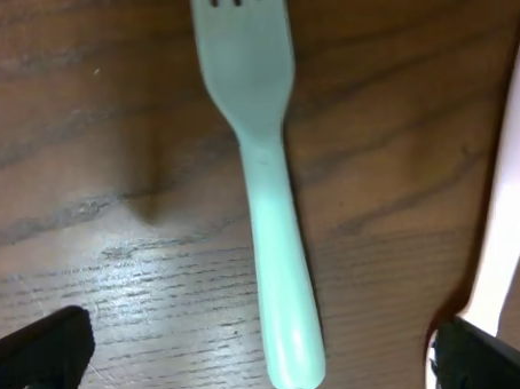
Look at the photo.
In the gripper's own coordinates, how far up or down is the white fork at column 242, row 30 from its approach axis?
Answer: Up by 7.2 cm.
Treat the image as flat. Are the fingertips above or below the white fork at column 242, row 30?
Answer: Below.
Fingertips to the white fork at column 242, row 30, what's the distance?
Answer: 8.2 cm.
